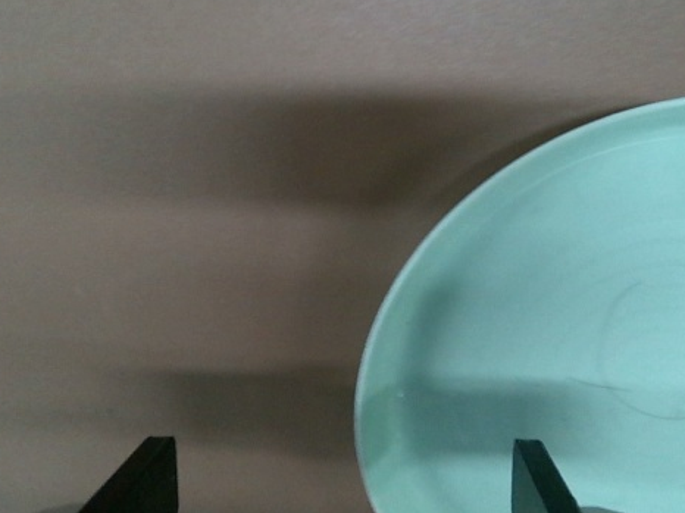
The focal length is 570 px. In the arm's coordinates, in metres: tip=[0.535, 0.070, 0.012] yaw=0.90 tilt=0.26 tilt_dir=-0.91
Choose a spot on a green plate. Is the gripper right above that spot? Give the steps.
Green plate: pixel (631, 303)
Spot straight below the gripper: (352, 416)
Offset right in the image ~ 0.081 m
Offset up in the image ~ 0.040 m
Image right, in the arm's axes = (cos(yaw), sin(yaw)) = (cos(0.90), sin(0.90)) = (0.622, 0.783)
Image up, in the arm's axes = (-sin(yaw), cos(yaw)) = (-0.783, 0.622)
Move = offset right * image right + offset up * image up = 0.081 * (0.622, 0.783) + 0.040 * (-0.783, 0.622) = (0.019, 0.088) m
Goal = tip + move = (0.535, 0.070) + (0.019, 0.088) = (0.554, 0.158) m
Length of the move = sqrt(0.019**2 + 0.088**2) = 0.090 m
Lined up (within 0.02 m)? 0.090 >= 0.02, so no
